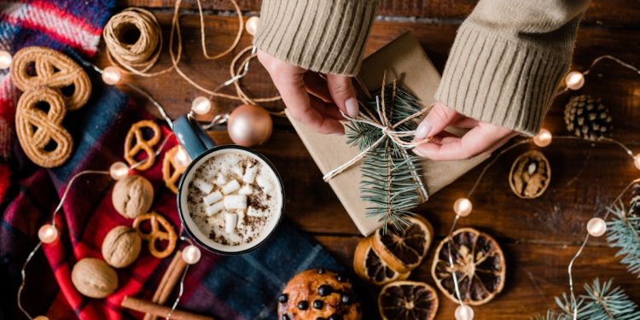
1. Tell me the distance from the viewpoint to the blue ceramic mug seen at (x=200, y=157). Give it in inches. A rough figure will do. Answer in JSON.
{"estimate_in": 27}
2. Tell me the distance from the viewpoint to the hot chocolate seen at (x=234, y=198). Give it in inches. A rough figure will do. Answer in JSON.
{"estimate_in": 28}
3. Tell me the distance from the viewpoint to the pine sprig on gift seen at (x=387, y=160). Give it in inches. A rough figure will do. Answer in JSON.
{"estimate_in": 27}
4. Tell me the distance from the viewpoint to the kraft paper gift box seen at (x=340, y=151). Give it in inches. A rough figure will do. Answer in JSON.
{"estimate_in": 28}
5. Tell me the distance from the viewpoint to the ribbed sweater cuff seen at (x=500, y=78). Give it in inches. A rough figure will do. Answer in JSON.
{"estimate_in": 23}
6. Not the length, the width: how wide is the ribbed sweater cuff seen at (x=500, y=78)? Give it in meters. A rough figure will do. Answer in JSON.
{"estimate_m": 0.08}
